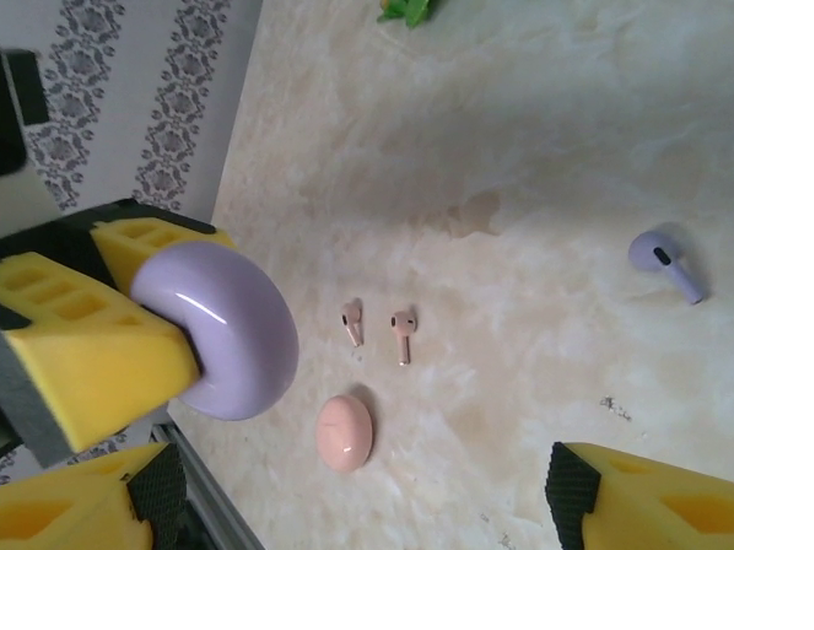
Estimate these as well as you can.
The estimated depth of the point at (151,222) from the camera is 6.3 inches.
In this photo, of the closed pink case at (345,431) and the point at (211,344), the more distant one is the closed pink case at (345,431).
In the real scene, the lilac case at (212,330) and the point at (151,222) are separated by 2.8 inches, point to point.
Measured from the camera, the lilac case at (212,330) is 4.3 inches away.
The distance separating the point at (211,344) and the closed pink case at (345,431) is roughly 8.2 inches.
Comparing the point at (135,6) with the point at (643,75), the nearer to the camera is the point at (643,75).
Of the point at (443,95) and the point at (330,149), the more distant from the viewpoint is the point at (330,149).
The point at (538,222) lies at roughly 9.5 inches from the camera.
